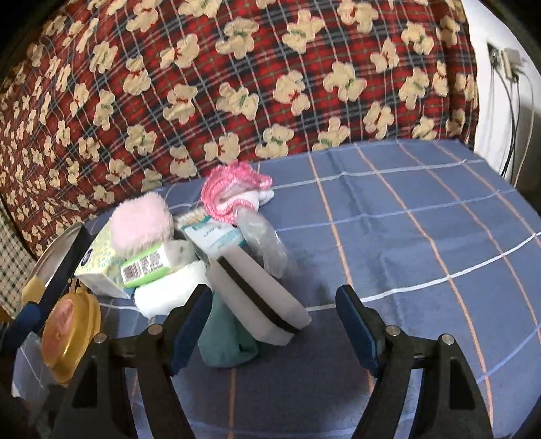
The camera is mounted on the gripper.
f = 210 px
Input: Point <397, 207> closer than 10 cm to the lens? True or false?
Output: False
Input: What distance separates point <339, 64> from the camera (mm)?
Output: 245 mm, roughly.
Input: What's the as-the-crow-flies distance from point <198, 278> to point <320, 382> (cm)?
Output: Roughly 11.9 cm in a straight line.
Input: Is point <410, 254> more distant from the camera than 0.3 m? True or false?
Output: False
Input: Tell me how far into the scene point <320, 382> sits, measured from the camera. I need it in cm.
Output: Around 10.3 cm.
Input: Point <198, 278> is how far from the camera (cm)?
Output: Close to 15.8 cm.
